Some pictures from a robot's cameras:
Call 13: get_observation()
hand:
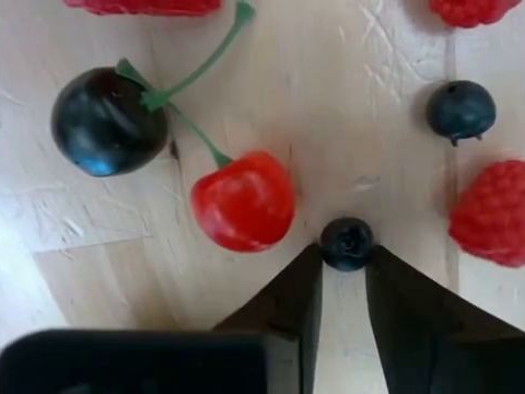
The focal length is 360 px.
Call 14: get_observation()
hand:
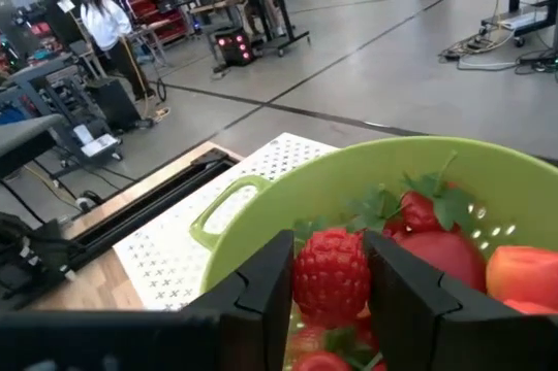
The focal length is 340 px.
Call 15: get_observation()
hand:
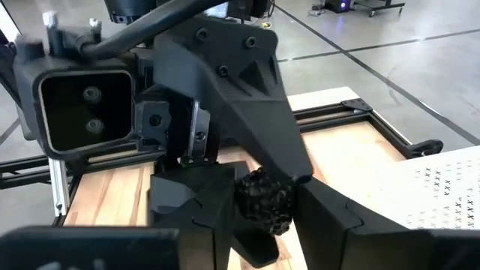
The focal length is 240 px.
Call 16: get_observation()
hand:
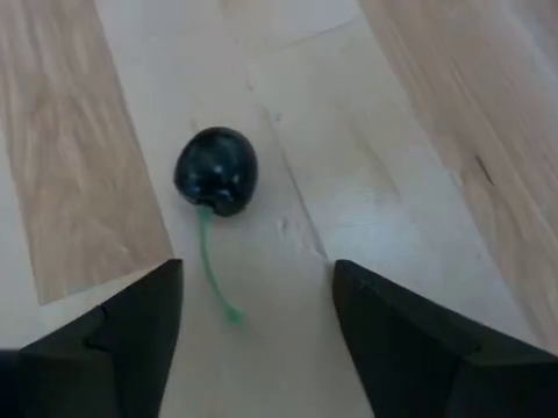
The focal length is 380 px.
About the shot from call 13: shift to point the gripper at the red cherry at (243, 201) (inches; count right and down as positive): (-1.0, -1.1)
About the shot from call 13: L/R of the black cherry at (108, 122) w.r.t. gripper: left
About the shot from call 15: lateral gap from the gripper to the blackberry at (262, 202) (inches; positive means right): -0.1
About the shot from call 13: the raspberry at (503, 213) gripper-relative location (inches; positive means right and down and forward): (1.4, -0.9, -0.7)
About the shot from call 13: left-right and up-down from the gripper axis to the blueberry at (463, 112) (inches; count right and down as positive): (0.9, -1.8)
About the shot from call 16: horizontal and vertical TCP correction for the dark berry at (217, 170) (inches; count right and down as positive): (-0.5, -1.2)
